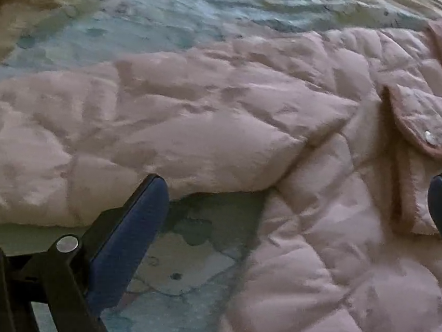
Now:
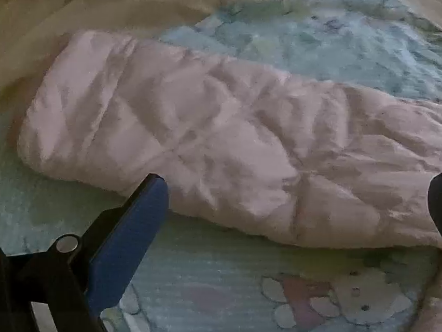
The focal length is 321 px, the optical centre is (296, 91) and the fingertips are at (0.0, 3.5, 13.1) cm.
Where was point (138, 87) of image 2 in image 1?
out of view
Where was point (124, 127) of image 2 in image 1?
out of view
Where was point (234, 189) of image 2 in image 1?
[15, 187]
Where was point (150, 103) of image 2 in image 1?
out of view
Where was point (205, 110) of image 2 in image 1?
out of view
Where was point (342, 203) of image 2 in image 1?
[98, 173]
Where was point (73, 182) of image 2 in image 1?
out of view
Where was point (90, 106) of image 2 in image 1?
out of view
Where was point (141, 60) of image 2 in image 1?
out of view
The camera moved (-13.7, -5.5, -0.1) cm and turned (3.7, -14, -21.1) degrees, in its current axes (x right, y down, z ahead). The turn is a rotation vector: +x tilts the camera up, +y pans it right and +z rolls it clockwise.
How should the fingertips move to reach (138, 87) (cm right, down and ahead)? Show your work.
Same point in image 1: out of view, so can't triangulate
Estimated depth ~ 23.4 cm
Right of the camera ~ -12.6 cm
Down from the camera ~ -0.3 cm
From the fingertips = (right, down, depth) - fingertips = (-12.6, -0.3, 23.4) - (0.0, 3.5, 13.1) = (-12.6, -3.8, 10.3) cm
Would closing now pinch that exact spot? no
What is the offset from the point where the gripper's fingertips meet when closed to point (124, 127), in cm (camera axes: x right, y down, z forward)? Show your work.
Same point in image 1: out of view, so can't triangulate
Estimated depth ~ 20.6 cm
Right of the camera ~ -12.3 cm
Down from the camera ~ 2.6 cm
From the fingertips = (right, down, depth) - fingertips = (-12.3, 2.6, 20.6) - (0.0, 3.5, 13.1) = (-12.3, -0.9, 7.5) cm
Would closing now pinch that exact spot? no
